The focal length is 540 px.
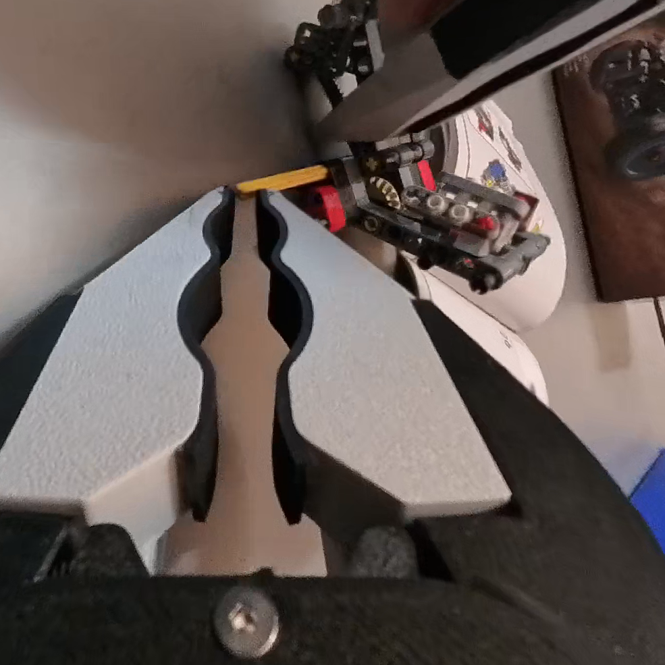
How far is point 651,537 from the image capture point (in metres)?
0.072

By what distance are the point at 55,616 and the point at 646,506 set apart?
38.6 cm

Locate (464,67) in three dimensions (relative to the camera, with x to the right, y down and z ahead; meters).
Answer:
(0.030, -0.062, 0.123)

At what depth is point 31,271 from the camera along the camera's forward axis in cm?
10.9

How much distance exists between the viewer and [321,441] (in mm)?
74

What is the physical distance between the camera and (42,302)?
0.365 feet

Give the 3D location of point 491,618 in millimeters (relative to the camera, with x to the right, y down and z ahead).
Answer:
(14, 25, 58)

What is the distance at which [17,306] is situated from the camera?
107 millimetres

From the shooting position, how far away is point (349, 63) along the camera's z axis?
0.559 ft

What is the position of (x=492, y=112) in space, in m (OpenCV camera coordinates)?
(0.084, -0.121, 0.294)

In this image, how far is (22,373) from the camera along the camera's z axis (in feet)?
0.247

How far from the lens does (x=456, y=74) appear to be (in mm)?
126

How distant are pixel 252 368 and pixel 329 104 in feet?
0.352

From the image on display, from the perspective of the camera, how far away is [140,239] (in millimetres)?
131
